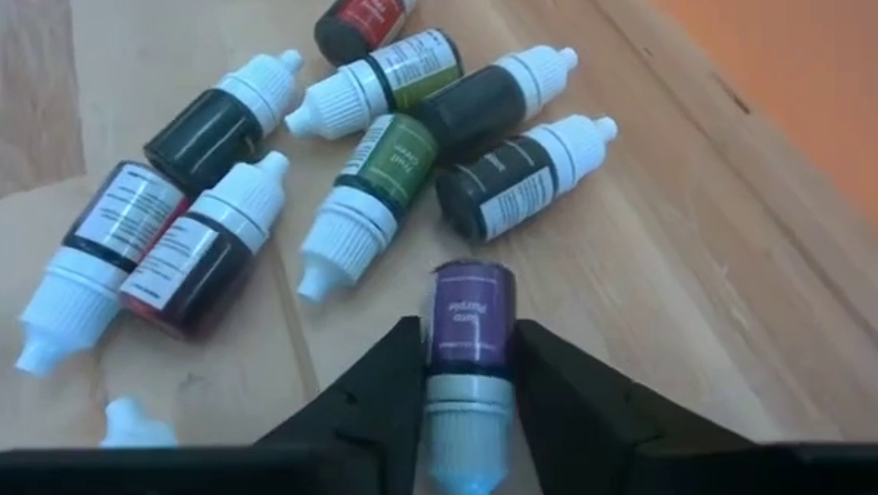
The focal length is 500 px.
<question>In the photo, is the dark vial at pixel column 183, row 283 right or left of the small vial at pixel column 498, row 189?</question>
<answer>left</answer>
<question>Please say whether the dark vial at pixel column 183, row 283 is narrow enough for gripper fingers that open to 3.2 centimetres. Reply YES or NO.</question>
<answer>YES</answer>
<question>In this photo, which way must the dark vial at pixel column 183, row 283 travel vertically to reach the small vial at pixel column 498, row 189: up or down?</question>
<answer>up</answer>
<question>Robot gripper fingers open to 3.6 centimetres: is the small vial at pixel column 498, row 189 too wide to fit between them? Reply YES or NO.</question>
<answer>NO</answer>
